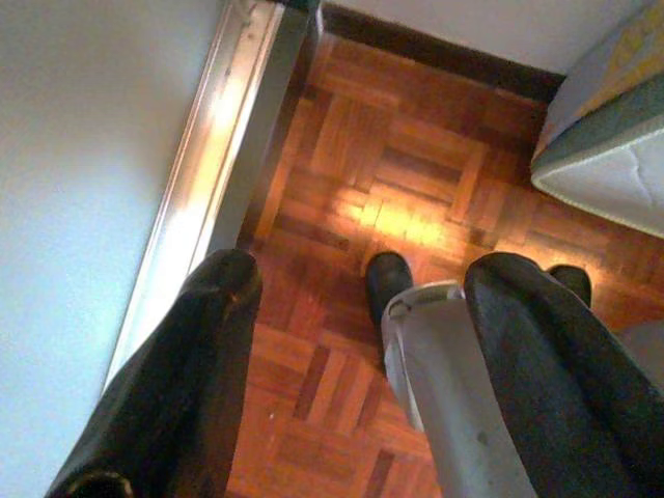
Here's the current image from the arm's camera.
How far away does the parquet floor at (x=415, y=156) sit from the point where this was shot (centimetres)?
63.7 cm

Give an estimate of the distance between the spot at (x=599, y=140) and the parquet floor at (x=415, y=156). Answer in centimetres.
27.9 cm

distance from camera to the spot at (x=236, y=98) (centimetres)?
54.9 cm

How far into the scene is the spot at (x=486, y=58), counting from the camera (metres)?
0.576 m

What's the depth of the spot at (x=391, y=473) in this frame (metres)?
0.653 m

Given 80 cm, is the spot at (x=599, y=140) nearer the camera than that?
yes

